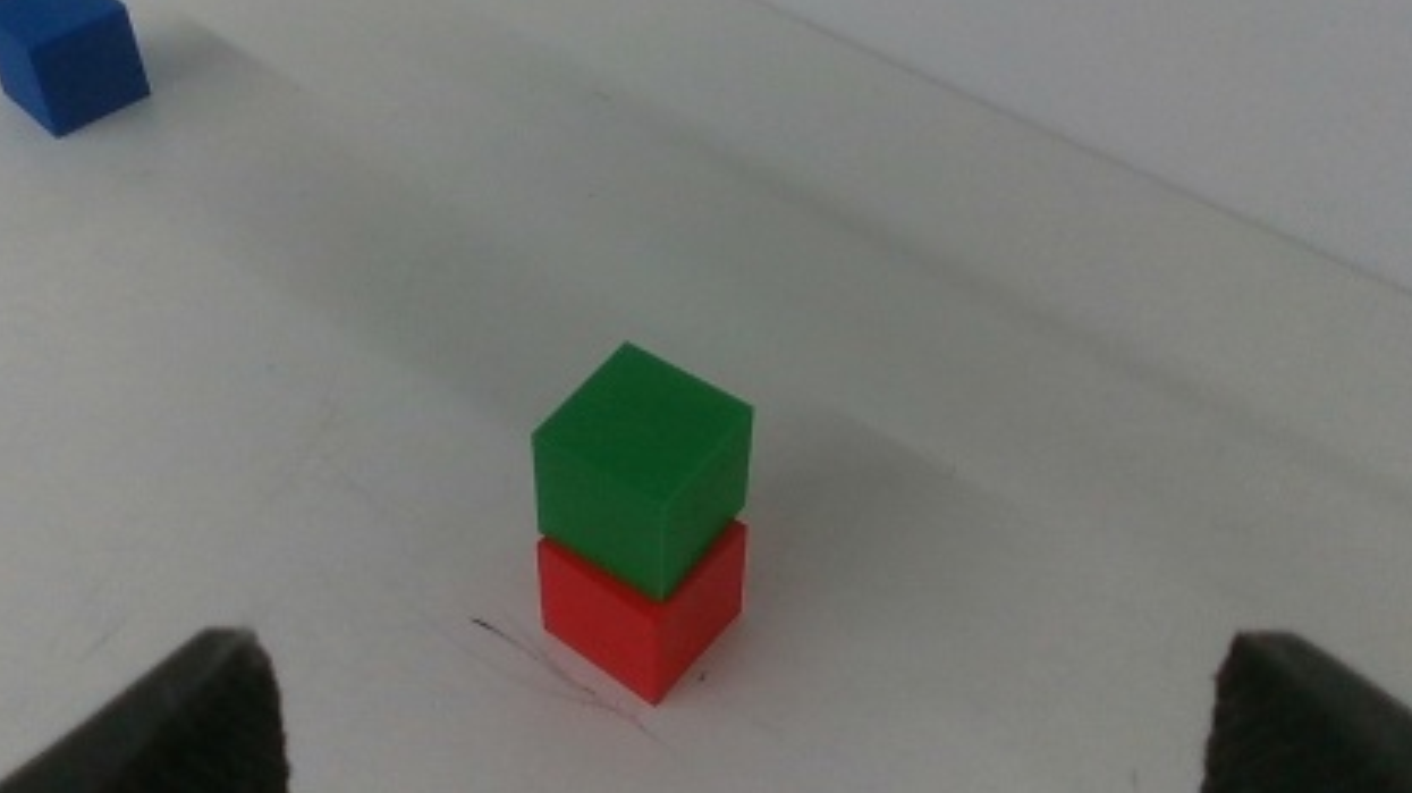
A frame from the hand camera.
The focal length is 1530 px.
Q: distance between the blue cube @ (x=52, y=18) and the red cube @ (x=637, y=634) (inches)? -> 16.3 in
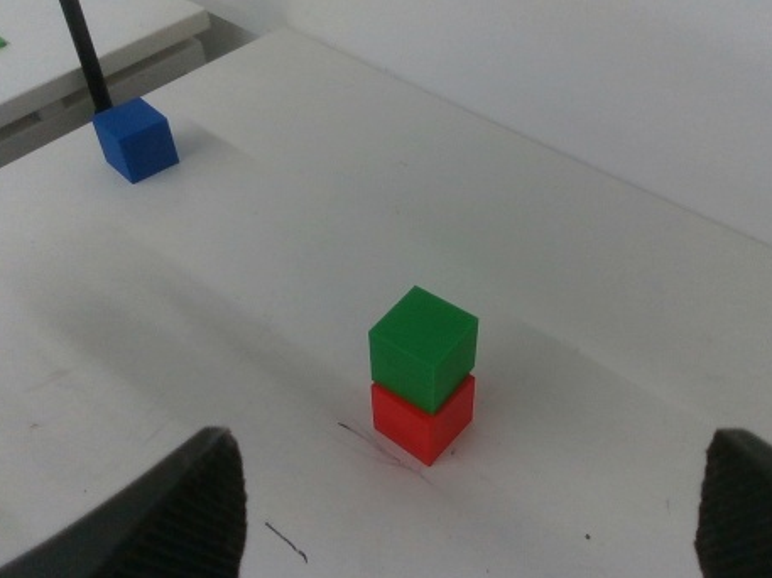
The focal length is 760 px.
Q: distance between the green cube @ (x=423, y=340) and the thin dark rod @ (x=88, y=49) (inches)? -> 23.3 in
